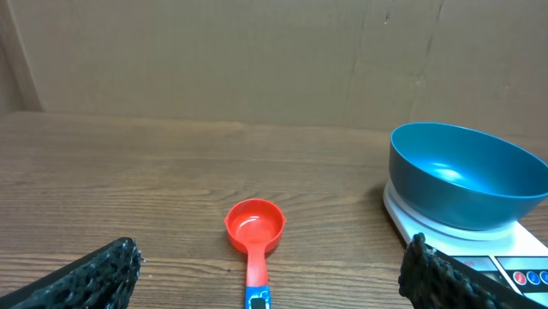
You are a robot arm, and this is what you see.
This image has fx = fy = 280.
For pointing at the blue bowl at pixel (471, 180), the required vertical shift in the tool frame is down.
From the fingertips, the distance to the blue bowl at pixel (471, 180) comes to 39.1 cm.
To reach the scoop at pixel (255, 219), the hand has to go left.
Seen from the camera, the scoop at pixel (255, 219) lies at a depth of 33.0 cm.
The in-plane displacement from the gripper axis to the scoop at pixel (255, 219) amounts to 2.3 cm to the left and 14.1 cm down.
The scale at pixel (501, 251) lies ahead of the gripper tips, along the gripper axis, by 15.3 cm.
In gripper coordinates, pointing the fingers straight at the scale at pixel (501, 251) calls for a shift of 24.6 cm to the right and 15.4 cm down.
